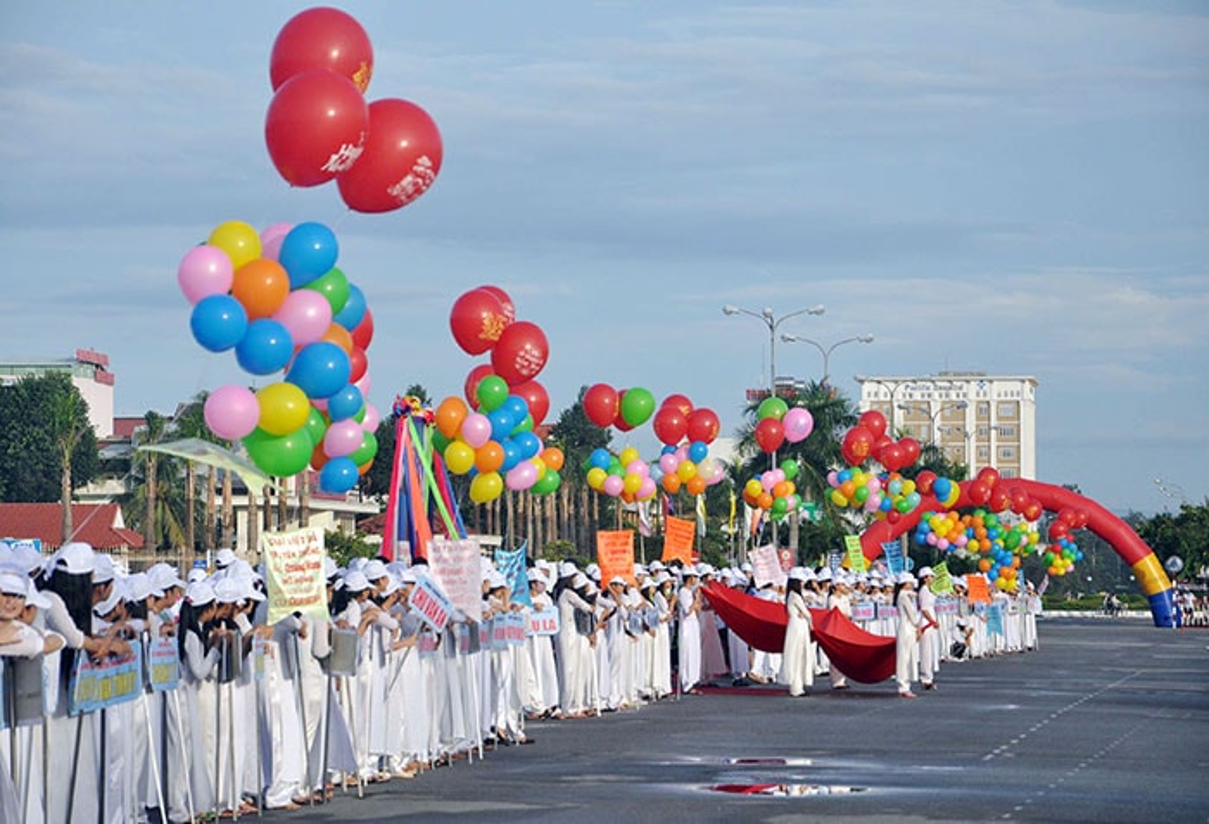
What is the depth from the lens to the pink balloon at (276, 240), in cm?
1909.4
